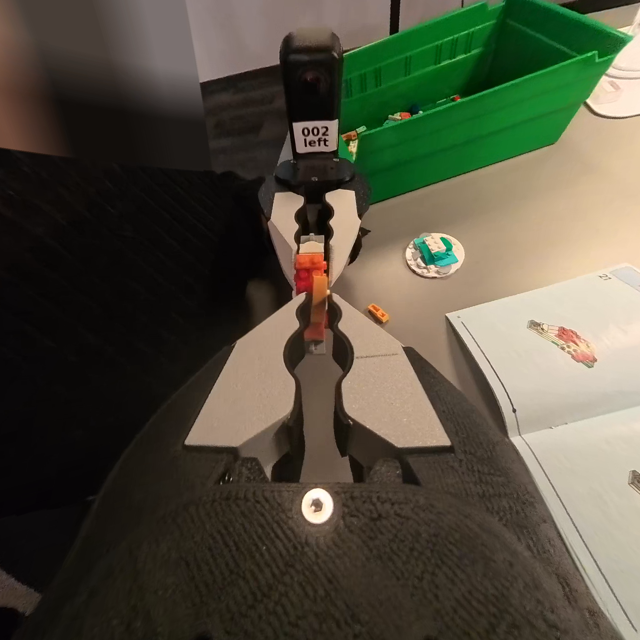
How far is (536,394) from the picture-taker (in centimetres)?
21.7

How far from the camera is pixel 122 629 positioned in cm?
3.7

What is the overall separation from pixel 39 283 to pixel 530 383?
13.93 inches

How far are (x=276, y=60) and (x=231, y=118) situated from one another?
70.6cm

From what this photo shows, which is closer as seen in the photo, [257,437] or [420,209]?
[257,437]

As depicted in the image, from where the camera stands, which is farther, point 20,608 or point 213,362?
point 20,608

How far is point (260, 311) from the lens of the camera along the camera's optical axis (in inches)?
13.07

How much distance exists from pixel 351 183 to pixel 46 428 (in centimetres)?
27.3

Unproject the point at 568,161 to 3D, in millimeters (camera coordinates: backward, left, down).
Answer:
(-339, -313, -200)

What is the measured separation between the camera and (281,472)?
241 millimetres

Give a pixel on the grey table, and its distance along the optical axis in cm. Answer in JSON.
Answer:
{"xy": [450, 221], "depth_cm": 33.5}

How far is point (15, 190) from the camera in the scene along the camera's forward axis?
0.518ft

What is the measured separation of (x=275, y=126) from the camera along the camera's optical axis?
1.984 meters

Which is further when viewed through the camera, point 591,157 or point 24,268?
point 591,157

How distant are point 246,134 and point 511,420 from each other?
243.7 cm

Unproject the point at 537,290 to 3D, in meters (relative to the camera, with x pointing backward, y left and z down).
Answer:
(-0.267, -0.217, -0.029)

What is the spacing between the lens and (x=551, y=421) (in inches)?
8.52

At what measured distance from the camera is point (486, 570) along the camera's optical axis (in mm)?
42
